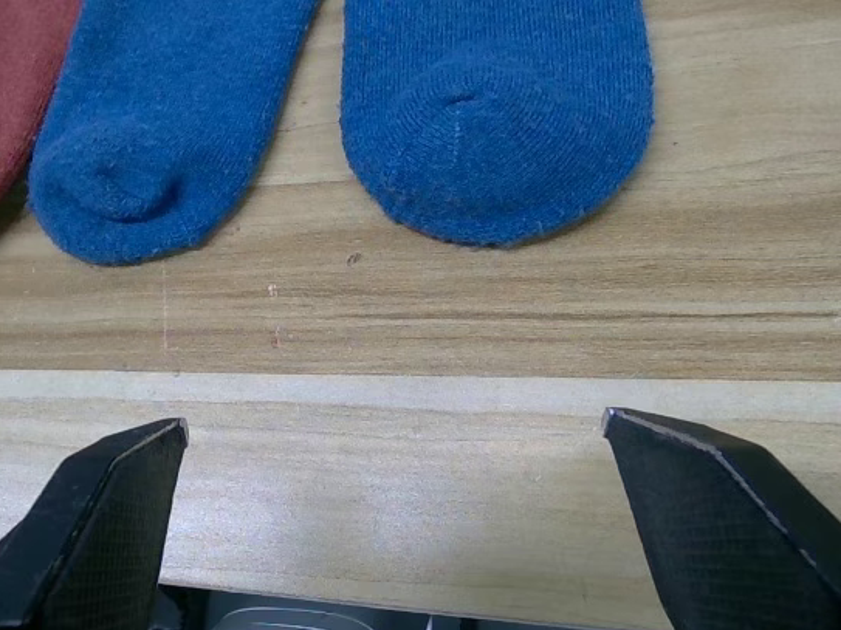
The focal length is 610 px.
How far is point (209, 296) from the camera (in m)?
0.17
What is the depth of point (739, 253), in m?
0.14
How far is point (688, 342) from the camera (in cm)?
13.9
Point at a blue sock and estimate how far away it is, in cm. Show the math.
Location: (497, 115)
Opposite edges: (341, 122), (651, 122)
Span in pixels = 651 - 341 = 310 px
Real span ~ 8.1 cm
Depth = focal length * real span / span in pixels = 610 * 8.1 / 310 = 15.9 cm
